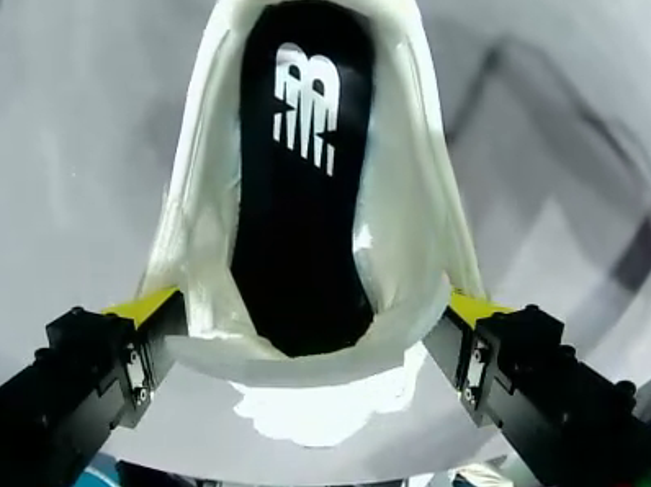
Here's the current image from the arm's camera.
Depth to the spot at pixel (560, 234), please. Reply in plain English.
Relative to the camera, the spot at pixel (560, 234) sits at a depth of 9.3 inches.
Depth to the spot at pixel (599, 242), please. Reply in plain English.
Relative to the camera, the spot at pixel (599, 242) sits at a depth of 9.7 inches.
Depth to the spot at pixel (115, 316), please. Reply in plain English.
Relative to the camera, the spot at pixel (115, 316) sits at a depth of 3.1 inches.
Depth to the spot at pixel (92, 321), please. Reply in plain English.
Relative to the camera, the spot at pixel (92, 321) sits at a depth of 2.8 inches.
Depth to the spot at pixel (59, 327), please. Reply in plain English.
Relative to the camera, the spot at pixel (59, 327) sits at a depth of 2.6 inches.
